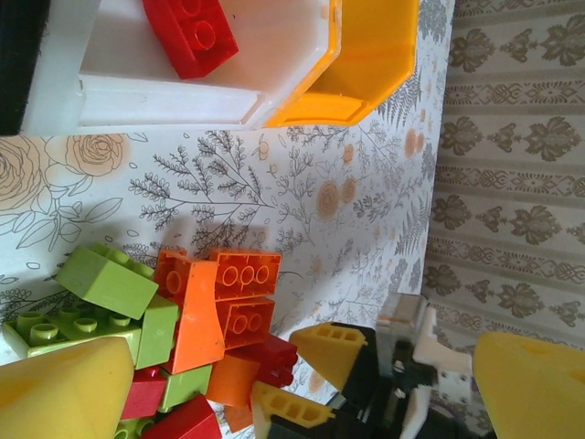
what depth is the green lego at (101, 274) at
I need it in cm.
Depth: 15 centimetres.
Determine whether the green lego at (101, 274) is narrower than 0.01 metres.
no
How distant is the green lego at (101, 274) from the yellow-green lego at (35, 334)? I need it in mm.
About 33 millimetres, straight-line.
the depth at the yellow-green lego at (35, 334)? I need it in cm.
About 14 centimetres from the camera.
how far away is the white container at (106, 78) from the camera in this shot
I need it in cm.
It's 13 centimetres away.
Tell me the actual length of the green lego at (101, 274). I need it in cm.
Probably 4 centimetres.
